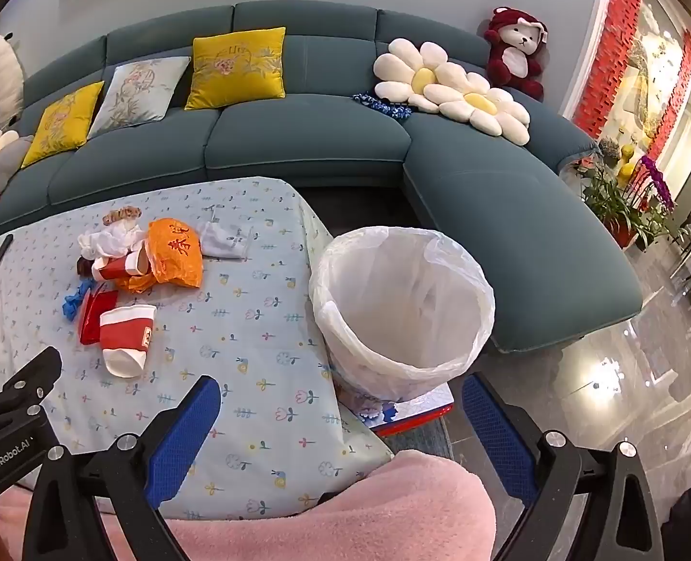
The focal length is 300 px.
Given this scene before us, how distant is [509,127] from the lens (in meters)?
1.058

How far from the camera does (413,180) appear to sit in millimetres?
913

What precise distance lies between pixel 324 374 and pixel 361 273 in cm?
22.0

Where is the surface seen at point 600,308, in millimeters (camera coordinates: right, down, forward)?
(676, 63, 576)

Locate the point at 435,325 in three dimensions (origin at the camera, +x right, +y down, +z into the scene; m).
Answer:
(0.156, 0.078, 0.500)

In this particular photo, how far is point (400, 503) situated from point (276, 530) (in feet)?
0.360

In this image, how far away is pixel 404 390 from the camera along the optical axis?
1.193 ft

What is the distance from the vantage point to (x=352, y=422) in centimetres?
37.4

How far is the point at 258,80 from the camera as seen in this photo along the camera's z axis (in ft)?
3.207

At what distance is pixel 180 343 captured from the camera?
12.95 inches

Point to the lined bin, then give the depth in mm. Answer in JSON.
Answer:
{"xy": [404, 308], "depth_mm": 551}

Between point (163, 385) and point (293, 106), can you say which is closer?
point (163, 385)

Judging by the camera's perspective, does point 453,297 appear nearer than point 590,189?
Yes

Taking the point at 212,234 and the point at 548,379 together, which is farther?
the point at 548,379

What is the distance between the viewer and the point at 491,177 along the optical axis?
783 mm

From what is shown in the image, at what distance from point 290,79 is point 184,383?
4.329 ft

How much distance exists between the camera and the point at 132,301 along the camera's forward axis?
0.356 metres

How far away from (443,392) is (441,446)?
8.58 inches
